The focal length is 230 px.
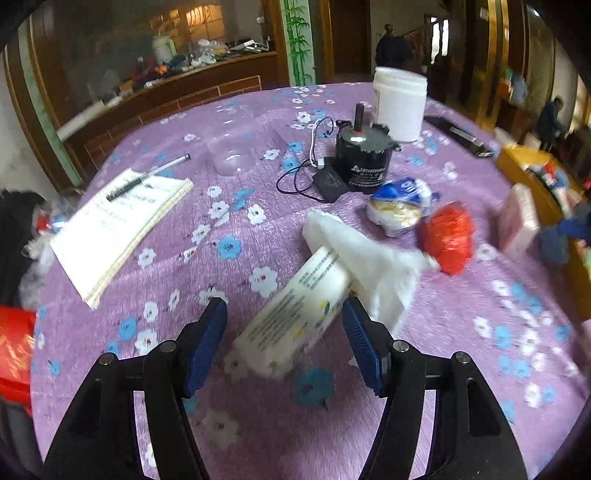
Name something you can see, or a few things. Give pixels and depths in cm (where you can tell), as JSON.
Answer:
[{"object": "white cloth", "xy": [365, 254]}, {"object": "notebook", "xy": [118, 225], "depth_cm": 21.5}, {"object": "purple flowered tablecloth", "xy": [221, 406], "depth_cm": 10.9}, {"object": "red plastic bag", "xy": [448, 236], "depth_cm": 13.6}, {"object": "white printed tissue pack", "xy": [295, 310]}, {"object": "clear plastic cup", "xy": [231, 155]}]

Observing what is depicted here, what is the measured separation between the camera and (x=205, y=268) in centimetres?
16.2

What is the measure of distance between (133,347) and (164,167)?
0.823 feet

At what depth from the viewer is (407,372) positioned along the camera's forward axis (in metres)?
0.058

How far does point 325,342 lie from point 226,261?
9.4 cm

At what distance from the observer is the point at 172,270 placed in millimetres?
176

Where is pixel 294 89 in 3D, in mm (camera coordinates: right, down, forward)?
(26, -366, 456)

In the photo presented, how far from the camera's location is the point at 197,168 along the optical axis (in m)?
0.275

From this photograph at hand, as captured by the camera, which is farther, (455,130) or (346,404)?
(455,130)

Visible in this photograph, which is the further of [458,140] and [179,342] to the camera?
[458,140]

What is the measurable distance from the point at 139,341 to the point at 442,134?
0.499 metres

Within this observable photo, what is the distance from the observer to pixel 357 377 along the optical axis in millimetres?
114

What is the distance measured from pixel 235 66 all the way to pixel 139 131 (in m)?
0.588

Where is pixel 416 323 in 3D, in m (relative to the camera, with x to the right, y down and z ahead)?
(0.089, 0.054, 0.128)

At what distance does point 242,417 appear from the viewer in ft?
0.341

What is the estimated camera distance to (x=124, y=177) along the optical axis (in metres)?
0.289

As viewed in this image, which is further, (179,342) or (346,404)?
(346,404)

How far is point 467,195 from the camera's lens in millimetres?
198
